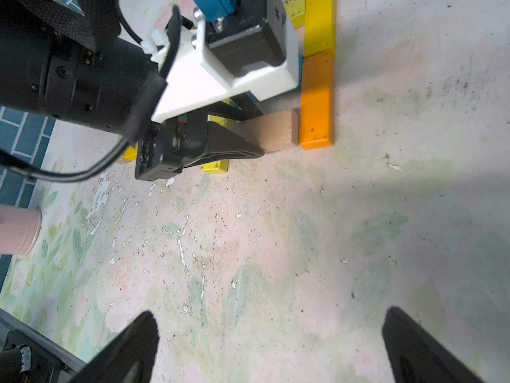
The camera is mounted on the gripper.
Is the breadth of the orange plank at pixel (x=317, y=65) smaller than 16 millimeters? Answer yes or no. No.
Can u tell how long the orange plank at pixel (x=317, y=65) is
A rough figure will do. Around 90 millimeters.
